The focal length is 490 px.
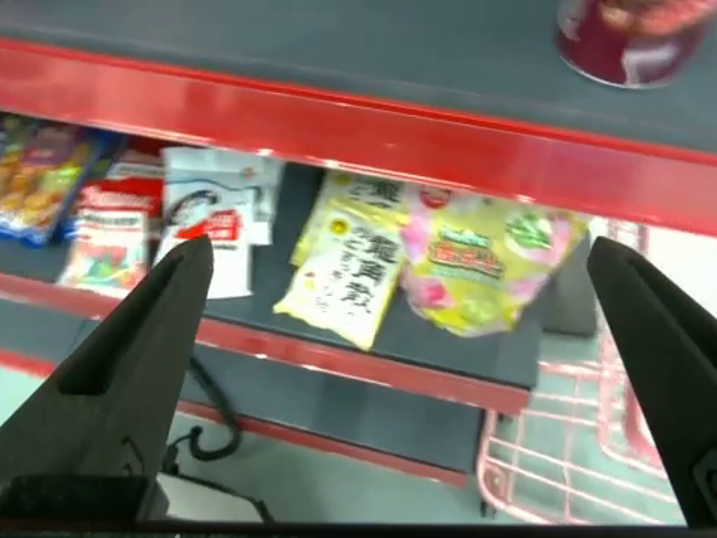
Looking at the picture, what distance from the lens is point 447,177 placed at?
0.822 feet

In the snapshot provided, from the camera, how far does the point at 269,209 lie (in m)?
0.686

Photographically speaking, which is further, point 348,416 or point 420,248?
point 348,416

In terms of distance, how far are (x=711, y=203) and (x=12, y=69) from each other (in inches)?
14.72

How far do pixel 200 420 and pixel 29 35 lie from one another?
0.889 m

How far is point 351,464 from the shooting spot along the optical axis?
1002mm

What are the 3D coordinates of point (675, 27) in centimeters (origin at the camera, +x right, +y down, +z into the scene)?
(13.4, -10.2, 20.5)

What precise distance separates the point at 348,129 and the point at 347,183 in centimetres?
45.1

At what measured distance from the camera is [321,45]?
9.84 inches

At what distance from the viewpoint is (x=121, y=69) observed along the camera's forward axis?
259mm

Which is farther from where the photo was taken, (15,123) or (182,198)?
(15,123)

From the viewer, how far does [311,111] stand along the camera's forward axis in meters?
0.247

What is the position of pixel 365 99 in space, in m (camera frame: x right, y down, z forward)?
(0.003, -0.083, 0.238)

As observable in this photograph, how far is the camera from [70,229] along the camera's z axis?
690mm

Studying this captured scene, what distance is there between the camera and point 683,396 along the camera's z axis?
0.290 ft

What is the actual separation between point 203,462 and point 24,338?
479mm

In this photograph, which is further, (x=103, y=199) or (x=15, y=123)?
(x=15, y=123)

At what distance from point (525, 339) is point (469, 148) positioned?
42.5cm

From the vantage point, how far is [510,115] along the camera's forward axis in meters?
0.230

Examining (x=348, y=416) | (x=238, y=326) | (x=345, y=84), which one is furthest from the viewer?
(x=348, y=416)

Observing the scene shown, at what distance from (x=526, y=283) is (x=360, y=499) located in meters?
0.672

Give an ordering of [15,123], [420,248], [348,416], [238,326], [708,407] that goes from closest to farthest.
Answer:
[708,407] < [420,248] < [238,326] < [15,123] < [348,416]

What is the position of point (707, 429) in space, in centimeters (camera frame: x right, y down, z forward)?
(5.9, 2.7, 8.2)
